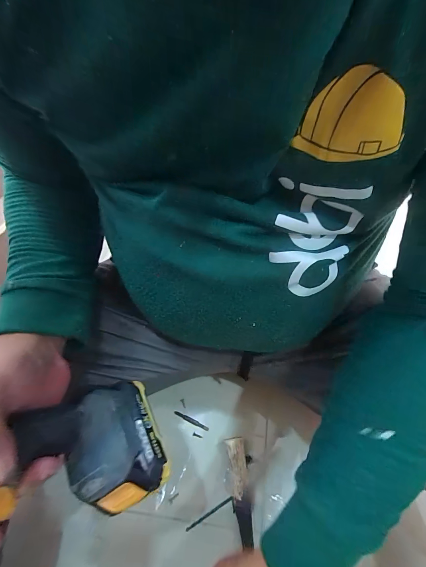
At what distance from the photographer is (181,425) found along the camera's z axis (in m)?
0.444

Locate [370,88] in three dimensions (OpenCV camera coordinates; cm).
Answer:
(8.1, -9.9, 13.7)

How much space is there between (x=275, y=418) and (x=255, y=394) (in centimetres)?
4.8

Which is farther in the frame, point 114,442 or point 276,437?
point 276,437

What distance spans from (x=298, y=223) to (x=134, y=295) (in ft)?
0.653

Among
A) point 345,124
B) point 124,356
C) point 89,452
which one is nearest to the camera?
point 345,124

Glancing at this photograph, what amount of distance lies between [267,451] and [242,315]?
0.787 ft

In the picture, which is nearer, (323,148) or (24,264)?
(323,148)

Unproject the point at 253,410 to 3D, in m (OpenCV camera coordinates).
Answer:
(0.071, 0.214, 0.441)

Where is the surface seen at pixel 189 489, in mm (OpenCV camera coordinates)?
(-31, 305, 393)

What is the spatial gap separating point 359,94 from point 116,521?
552 mm

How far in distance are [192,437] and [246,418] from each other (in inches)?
3.61

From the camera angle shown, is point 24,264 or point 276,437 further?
point 276,437

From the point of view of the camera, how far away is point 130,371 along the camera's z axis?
337mm

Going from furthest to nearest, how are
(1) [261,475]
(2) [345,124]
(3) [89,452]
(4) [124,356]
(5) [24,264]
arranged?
(1) [261,475] > (4) [124,356] > (5) [24,264] > (3) [89,452] > (2) [345,124]

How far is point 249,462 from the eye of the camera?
39.5 cm

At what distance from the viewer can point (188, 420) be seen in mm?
448

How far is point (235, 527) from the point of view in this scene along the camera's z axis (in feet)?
1.166

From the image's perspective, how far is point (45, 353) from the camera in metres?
0.252

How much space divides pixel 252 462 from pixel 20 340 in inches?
13.80

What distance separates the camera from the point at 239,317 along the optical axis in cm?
32.7

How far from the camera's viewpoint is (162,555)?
35.0 cm

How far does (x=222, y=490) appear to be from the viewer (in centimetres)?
38.6
